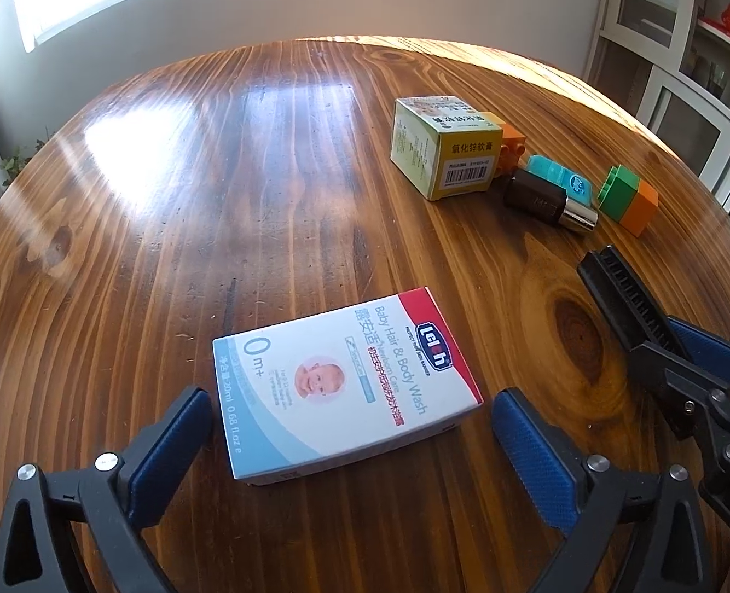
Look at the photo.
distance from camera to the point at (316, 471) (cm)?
Maybe 9.3 centimeters.
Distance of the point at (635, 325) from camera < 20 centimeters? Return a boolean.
true
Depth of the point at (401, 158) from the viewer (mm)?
About 192 millimeters.
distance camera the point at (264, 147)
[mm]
Roughly 218 millimeters.
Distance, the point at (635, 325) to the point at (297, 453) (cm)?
Close to 14.1 centimeters.
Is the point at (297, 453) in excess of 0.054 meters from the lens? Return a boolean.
true
